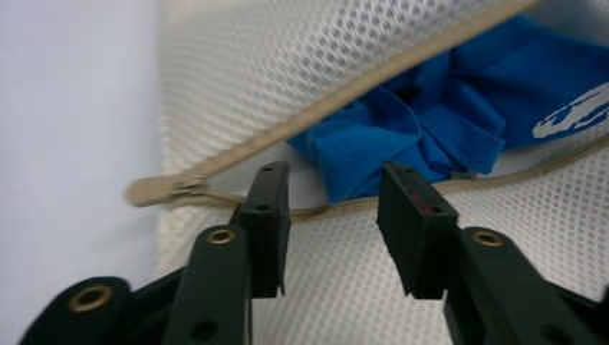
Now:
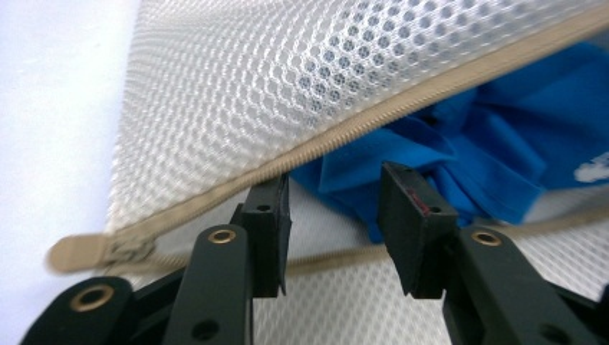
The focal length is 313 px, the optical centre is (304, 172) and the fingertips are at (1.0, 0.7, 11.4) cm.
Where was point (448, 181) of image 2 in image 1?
[429, 141]
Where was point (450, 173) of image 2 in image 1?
[430, 134]
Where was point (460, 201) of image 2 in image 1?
[438, 157]
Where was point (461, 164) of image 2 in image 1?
[440, 127]
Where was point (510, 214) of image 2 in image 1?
[479, 164]
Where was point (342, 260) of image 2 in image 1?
[345, 208]
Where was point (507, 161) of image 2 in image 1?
[476, 121]
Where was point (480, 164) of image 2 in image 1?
[454, 126]
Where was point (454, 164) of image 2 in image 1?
[434, 127]
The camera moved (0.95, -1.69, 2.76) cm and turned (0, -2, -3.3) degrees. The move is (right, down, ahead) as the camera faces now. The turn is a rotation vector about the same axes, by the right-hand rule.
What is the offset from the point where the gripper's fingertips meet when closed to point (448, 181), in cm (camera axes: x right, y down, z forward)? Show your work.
Same point in image 1: (429, 141)
Lens distortion: small
With the camera's turn undone = (429, 141) rotated by (0, 2, 3.3) degrees = (443, 148)
Disparity in y = 148 - 181 = -33 px
Pixels from centre = 148 - 172 = -24 px
Depth = (focal length · move down - pixels from centre · move ahead) / disparity = (313 · (-1.69) - (-24) · 2.76) / (-33) = (-528.97 - (-66.24)) / (-33) = -462.73 / (-33) = 14.0 cm
Right of the camera = (x - centre x) · depth / focal length = (448 - 304) · 14.0 / 313 = 6.4 cm
Down from the camera = (y - centre y) · depth / focal length = (181 - 172) · 14.0 / 313 = 0.4 cm
From the fingertips = (right, down, depth) - fingertips = (6.4, 0.4, 14.0) - (1.0, 0.7, 11.4) = (5.4, -0.3, 2.6) cm
Would the fingertips close on that exact spot? no
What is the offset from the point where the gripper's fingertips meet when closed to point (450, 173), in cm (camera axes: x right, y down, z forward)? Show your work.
Same point in image 1: (430, 134)
Lens distortion: small
With the camera's turn undone = (430, 134) rotated by (0, 2, 3.3) degrees = (445, 141)
Disparity in y = 141 - 173 = -32 px
Pixels from centre = 141 - 172 = -31 px
Depth = (focal length · move down - pixels from centre · move ahead) / disparity = (313 · (-1.69) - (-31) · 2.76) / (-32) = (-528.97 - (-85.56)) / (-32) = -443.41 / (-32) = 13.9 cm
Right of the camera = (x - centre x) · depth / focal length = (450 - 304) · 13.9 / 313 = 6.5 cm
Down from the camera = (y - centre y) · depth / focal length = (173 - 172) · 13.9 / 313 = 0.0 cm
From the fingertips = (right, down, depth) - fingertips = (6.5, 0.0, 13.9) - (1.0, 0.7, 11.4) = (5.5, -0.7, 2.5) cm
Would the fingertips close on that exact spot? no
